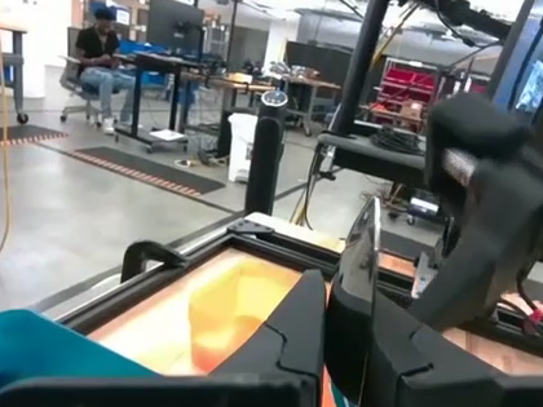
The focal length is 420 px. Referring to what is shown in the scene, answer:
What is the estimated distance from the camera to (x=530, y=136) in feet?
0.54

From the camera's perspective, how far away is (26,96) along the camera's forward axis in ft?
15.64

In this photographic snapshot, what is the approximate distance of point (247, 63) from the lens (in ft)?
16.54

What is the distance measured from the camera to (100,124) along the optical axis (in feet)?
16.10

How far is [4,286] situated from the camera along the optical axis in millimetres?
1864

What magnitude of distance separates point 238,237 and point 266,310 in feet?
0.62

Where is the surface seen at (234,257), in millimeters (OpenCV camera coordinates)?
(-54, 81, 622)

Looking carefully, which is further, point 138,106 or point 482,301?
point 138,106

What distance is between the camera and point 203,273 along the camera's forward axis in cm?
56.0

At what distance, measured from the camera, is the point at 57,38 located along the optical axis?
5.01 m

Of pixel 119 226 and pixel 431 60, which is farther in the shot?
pixel 431 60

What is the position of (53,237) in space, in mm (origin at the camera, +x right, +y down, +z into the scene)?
(-1205, 188, 2366)

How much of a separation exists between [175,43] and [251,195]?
280.2cm

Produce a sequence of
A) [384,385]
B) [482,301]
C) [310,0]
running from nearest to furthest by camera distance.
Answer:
[384,385] < [482,301] < [310,0]

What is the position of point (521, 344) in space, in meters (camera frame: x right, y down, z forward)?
(0.321, 0.181, 0.513)

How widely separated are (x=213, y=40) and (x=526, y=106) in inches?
188.13

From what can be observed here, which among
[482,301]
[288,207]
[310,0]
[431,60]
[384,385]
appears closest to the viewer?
[384,385]

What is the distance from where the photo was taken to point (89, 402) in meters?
0.04

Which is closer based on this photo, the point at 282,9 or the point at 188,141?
the point at 188,141

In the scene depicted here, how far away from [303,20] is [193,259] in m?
5.08

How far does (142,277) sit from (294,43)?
16.426 ft

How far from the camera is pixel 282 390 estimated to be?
1.35 inches

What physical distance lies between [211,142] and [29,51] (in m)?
2.22
